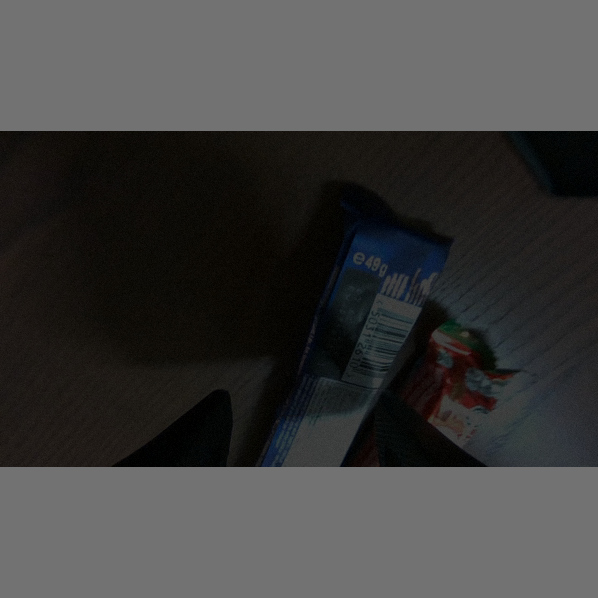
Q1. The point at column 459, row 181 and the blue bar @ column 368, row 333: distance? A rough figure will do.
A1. 59mm.

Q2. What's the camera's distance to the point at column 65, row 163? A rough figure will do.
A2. 94mm.

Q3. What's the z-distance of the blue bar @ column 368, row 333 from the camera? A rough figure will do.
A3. 93mm.

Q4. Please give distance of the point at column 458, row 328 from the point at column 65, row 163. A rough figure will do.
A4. 140mm.

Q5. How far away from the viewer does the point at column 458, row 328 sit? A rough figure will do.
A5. 106mm.

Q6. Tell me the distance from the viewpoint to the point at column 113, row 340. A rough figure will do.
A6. 112mm.

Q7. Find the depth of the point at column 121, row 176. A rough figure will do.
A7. 95mm.

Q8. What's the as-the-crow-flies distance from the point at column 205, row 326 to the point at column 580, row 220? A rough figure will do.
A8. 138mm.

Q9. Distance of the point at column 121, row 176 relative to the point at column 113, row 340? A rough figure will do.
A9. 58mm.

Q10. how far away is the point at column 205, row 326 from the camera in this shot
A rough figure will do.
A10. 111mm.

